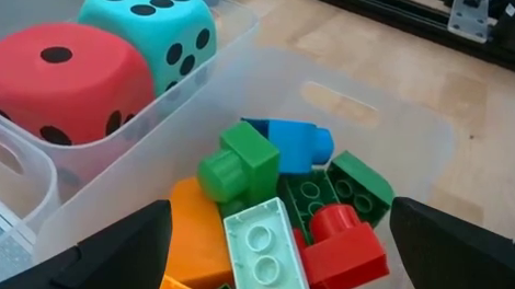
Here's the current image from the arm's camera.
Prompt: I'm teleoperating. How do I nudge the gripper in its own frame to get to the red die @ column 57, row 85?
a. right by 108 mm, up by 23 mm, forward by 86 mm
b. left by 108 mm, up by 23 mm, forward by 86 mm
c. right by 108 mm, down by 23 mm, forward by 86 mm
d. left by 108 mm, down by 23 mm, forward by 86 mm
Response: b

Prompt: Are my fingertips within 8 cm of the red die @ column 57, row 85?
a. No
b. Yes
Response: a

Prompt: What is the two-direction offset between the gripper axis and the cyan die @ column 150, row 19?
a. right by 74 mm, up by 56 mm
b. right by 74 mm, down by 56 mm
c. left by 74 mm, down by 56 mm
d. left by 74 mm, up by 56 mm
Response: d

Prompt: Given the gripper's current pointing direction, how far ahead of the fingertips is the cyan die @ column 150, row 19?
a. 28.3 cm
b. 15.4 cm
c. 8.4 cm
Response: b

